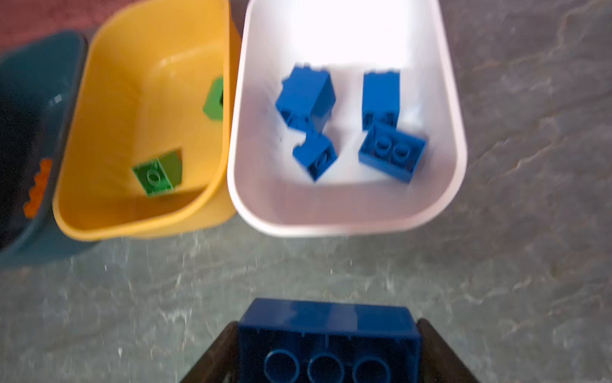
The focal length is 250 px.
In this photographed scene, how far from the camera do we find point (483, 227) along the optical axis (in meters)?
0.194

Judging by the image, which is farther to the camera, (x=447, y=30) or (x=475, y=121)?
(x=447, y=30)

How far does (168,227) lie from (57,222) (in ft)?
0.347

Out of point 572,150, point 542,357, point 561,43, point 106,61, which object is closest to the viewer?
point 542,357

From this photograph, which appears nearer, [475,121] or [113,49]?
[475,121]

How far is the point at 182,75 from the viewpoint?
13.05 inches

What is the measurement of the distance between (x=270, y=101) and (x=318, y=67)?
6.8cm

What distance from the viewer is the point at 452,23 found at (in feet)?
0.846

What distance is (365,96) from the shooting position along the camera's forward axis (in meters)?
0.218

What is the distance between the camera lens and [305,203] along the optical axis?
0.236m

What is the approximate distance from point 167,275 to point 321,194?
16.7 centimetres

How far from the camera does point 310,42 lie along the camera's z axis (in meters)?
0.290

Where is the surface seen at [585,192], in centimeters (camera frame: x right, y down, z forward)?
(21.7, 0.1, 18.1)

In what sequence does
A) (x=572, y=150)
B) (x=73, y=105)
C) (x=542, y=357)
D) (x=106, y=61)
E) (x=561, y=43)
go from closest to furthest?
(x=542, y=357)
(x=572, y=150)
(x=561, y=43)
(x=73, y=105)
(x=106, y=61)

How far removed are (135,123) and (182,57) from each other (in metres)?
0.099

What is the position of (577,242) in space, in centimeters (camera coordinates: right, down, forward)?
(20.1, 3.5, 17.4)

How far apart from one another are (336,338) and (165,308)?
0.218m

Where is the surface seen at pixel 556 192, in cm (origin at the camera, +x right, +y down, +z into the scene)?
(19.8, 0.1, 18.7)

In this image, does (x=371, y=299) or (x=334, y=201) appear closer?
(x=371, y=299)

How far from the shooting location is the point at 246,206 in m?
0.184

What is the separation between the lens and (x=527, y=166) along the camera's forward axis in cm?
19.8

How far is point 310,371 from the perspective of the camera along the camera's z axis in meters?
0.084

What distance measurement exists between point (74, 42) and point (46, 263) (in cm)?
23.5
